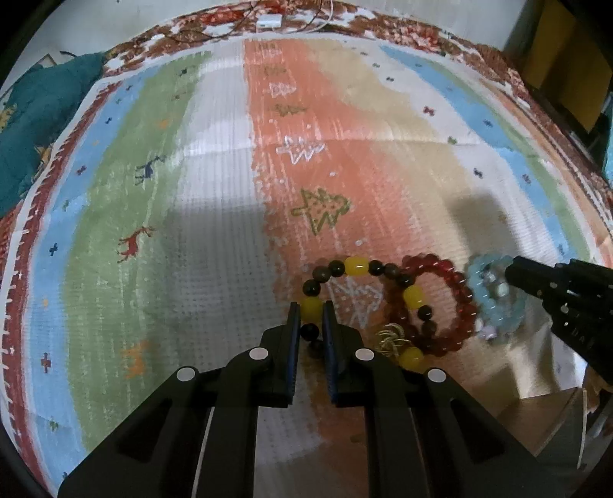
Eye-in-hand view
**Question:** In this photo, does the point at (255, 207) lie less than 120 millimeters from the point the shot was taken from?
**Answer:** Nope

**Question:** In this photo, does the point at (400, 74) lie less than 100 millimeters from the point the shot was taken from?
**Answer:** Nope

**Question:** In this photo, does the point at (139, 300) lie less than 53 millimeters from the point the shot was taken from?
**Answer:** Nope

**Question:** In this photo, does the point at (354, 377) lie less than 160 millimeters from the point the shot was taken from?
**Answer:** Yep

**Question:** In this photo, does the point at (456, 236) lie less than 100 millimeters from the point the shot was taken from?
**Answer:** Nope

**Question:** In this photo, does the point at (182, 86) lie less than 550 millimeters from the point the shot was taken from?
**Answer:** Yep

